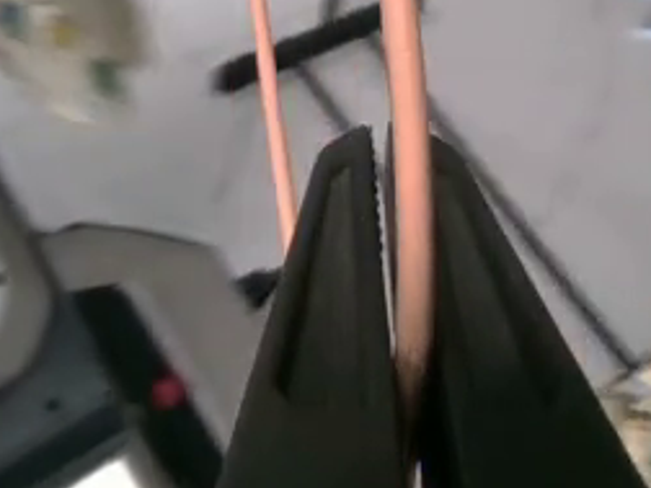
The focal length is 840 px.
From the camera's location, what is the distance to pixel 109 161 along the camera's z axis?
4.145 feet

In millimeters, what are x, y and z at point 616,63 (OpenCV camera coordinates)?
(527, -328, 1496)

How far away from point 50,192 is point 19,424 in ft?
2.987

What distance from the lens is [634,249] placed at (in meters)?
1.343

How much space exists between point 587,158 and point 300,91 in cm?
49.5

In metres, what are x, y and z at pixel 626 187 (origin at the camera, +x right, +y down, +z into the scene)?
(0.501, -0.095, 1.391)

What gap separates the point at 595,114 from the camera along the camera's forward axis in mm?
1444

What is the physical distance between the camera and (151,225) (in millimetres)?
1231

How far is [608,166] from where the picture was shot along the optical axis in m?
1.404

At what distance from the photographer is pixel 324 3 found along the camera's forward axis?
1.443m

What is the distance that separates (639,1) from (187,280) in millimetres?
1116

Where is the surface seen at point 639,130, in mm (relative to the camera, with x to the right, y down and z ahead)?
(545, -198, 1444)

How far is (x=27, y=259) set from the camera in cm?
39.0

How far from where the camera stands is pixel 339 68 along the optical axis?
4.593 ft

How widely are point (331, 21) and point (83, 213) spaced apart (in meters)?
0.519

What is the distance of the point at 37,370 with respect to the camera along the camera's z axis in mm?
377
